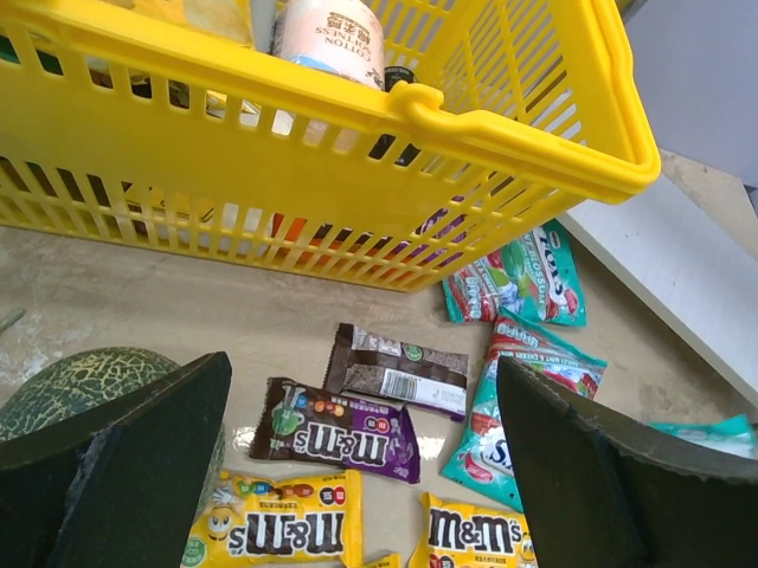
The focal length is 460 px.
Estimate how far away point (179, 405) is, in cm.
11.0
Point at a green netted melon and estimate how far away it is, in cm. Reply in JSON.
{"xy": [92, 378], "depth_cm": 21.9}
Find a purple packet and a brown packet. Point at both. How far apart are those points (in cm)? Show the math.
Purple packet: at (309, 425), depth ~ 34.3 cm
Brown packet: at (370, 363), depth ~ 38.2 cm
Offset in the image plane ~ 5.9 cm
Depth offset = 38.2 - 34.3 = 3.9 cm
Straight-line distance = sqrt(offset in the image plane**2 + depth offset**2) = sqrt(5.9**2 + 3.9**2) = 7.1 cm
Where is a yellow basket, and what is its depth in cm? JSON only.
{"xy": [288, 200], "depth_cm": 28.2}
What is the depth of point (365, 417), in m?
0.362
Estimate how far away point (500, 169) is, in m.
0.230
